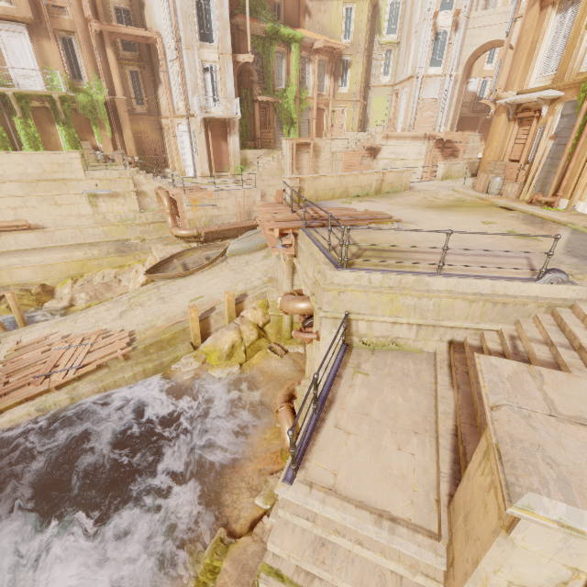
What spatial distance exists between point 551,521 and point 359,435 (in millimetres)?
3524

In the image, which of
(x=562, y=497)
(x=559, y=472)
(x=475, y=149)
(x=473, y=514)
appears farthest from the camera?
(x=475, y=149)

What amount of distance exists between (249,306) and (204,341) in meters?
2.79

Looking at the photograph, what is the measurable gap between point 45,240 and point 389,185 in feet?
71.8

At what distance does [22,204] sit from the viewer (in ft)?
59.7

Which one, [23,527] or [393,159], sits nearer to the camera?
[23,527]

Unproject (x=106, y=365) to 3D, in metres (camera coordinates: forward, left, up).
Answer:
(12.53, 7.97, -3.07)

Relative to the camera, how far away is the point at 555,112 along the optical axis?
12.5 m

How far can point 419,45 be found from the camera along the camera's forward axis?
26.0 meters

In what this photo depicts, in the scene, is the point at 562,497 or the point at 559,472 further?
the point at 559,472

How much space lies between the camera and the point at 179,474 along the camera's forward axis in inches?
384

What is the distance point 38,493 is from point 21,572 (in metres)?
2.23

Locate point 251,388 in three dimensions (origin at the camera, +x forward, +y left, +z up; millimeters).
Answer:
(12359, 1757, -3997)

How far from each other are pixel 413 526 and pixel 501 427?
256 centimetres

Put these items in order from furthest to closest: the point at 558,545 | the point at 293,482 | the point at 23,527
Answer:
the point at 23,527
the point at 293,482
the point at 558,545

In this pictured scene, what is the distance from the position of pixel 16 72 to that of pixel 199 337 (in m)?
20.4

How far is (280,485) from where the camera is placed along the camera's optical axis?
4.35m

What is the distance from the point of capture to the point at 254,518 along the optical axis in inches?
318

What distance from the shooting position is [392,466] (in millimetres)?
4641

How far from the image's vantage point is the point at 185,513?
28.3 ft

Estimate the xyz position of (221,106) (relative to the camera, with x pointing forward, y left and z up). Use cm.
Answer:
(2297, 563, 1461)

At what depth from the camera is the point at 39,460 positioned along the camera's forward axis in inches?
407

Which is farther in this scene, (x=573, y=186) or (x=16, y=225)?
(x=16, y=225)
